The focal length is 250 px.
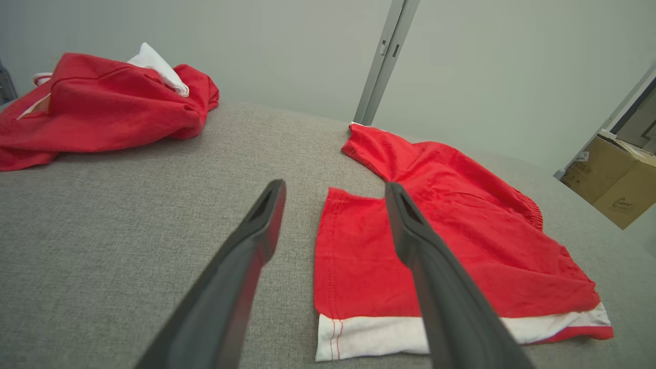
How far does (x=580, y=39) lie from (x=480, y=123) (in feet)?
1.152

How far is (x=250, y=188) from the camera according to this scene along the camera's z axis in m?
0.249

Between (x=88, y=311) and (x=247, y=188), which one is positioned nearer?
(x=88, y=311)

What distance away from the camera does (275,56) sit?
625 mm

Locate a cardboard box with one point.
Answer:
(615,179)

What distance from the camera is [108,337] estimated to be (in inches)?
5.32

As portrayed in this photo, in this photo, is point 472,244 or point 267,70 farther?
point 267,70

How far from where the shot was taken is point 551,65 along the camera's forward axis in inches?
28.35

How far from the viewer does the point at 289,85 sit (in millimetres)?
680

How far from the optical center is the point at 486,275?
0.213 metres

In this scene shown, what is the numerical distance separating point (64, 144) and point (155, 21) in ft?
1.497

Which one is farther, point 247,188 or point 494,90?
point 494,90

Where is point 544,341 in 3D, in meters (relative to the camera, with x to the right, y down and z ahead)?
(0.186, 0.141, 0.201)

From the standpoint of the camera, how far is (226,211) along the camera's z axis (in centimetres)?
22.0

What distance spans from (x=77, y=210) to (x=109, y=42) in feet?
1.796

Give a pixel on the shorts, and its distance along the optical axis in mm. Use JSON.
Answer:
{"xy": [487, 249], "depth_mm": 252}

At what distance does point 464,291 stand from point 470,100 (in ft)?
2.814

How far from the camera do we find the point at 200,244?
0.191m

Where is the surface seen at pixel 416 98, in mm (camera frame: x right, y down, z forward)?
(271, -237, 748)
